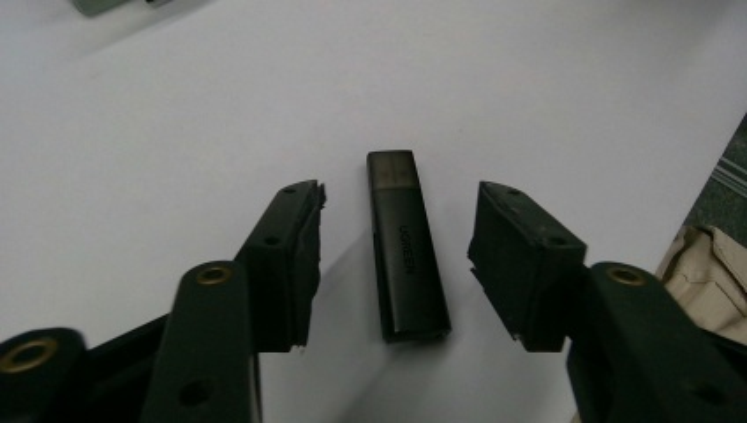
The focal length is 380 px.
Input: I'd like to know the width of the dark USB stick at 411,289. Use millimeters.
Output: 16
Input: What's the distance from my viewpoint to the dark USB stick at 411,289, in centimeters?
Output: 10.5
